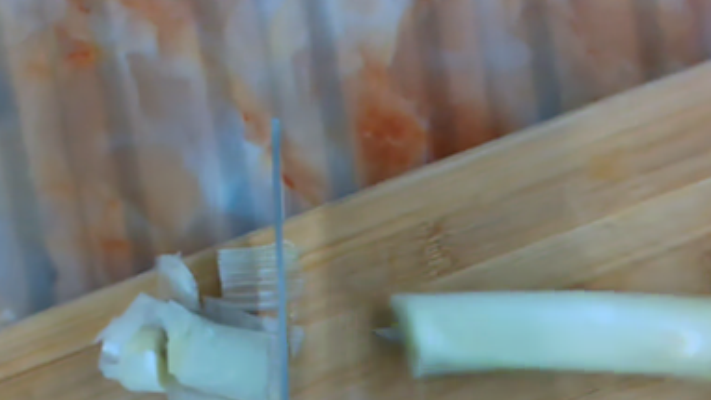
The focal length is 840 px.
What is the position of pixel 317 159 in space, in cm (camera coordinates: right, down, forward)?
(-1.4, -1.5, 31.6)

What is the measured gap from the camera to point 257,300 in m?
0.29

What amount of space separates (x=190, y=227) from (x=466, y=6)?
0.13m

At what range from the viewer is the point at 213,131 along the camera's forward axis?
0.31 metres

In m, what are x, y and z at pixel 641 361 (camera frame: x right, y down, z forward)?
(0.097, 0.055, 0.291)

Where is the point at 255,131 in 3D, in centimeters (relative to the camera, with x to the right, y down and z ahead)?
(-3.7, -2.6, 31.4)

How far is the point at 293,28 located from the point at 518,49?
8.4 centimetres

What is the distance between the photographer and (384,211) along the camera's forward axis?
30.1 centimetres

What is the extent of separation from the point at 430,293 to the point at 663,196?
0.09 meters

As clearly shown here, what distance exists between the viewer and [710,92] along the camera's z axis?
30.9 centimetres

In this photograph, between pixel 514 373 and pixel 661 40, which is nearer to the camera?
pixel 514 373

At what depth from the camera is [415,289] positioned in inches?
11.84

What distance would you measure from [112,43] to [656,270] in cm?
21.3

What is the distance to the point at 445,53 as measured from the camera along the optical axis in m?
0.32

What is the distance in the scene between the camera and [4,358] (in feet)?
0.95

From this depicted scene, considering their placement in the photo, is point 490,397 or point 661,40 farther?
point 661,40

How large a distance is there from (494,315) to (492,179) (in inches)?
1.90

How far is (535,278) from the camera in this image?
0.30 meters

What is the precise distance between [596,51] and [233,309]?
0.538 ft

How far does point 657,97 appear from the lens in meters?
0.31
